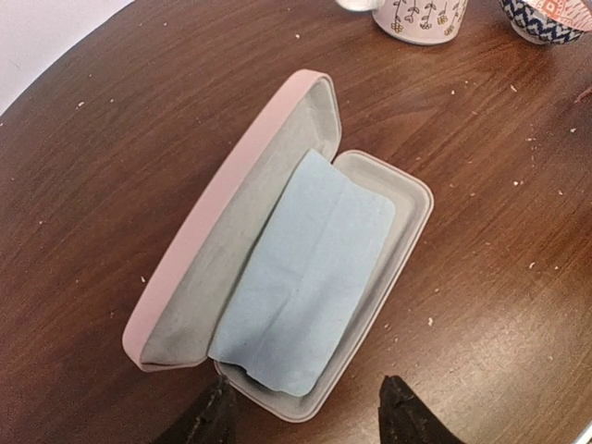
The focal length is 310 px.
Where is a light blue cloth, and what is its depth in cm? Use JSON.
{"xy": [287, 316], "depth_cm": 17.1}
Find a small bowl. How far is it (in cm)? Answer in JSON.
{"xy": [529, 22], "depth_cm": 19.9}
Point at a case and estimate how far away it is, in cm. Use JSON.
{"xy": [190, 289], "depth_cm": 12.3}
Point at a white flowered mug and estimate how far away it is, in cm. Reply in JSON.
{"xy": [420, 22], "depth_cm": 21.0}
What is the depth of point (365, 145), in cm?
21.3
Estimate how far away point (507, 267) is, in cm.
17.6
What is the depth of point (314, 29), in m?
0.258
